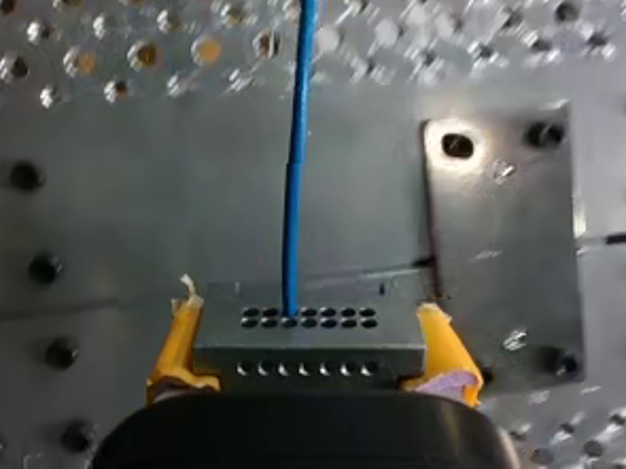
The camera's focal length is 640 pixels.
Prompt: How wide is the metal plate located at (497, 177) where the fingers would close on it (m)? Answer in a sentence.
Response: A gripper closing on the metal plate located at (497, 177) needs an opening of about 0.048 m.

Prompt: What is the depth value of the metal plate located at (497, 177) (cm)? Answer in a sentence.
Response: In this image, the depth of the metal plate located at (497, 177) is roughly 21.4 cm.

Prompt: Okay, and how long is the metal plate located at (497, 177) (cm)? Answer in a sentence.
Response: The object referred to as the metal plate located at (497, 177) is roughly 9.6 cm long.

